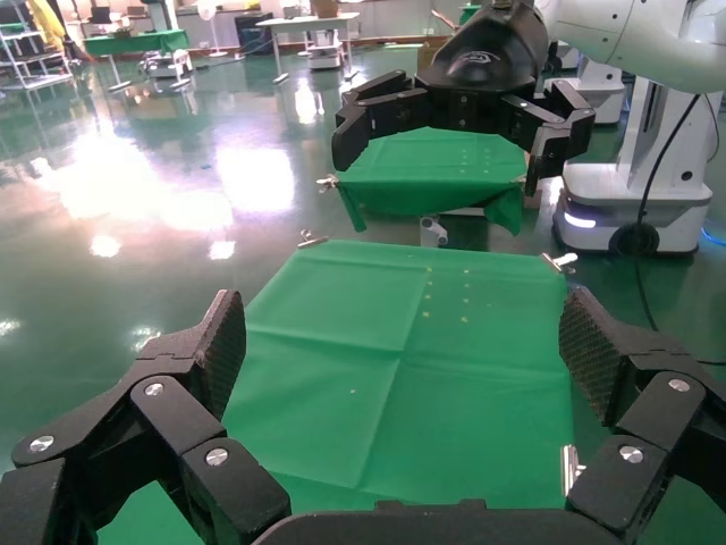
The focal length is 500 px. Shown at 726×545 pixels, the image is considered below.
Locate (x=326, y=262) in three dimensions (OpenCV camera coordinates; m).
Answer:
(-0.077, -0.020, 1.051)

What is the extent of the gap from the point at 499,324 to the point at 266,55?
20.874 ft

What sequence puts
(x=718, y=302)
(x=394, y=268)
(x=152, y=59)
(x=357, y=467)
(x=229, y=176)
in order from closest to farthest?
(x=357, y=467) < (x=394, y=268) < (x=718, y=302) < (x=229, y=176) < (x=152, y=59)

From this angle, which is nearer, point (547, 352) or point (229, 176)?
point (547, 352)

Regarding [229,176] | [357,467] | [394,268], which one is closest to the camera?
[357,467]

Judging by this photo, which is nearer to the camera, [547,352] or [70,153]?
[547,352]

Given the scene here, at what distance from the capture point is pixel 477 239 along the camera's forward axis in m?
2.227

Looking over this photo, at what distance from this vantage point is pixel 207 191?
2.971 m

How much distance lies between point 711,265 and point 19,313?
2817 millimetres

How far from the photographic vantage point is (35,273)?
7.418 feet

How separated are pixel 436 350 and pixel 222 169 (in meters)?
2.749

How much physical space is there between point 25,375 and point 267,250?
1.083 meters

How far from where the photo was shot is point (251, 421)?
70.1 cm

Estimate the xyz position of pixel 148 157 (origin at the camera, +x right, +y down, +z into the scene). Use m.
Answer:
(-1.502, -0.805, 3.471)

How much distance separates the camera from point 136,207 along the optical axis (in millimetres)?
2813

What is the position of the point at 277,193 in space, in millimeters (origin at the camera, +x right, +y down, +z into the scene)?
(-504, -465, 2932)

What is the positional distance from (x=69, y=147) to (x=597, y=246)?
3634mm

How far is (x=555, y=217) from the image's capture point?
224.7cm

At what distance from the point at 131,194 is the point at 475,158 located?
2244 mm

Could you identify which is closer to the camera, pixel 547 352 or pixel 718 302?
pixel 547 352

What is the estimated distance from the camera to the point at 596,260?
202.3 cm

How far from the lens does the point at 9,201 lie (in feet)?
9.531

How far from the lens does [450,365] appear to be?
0.793 metres
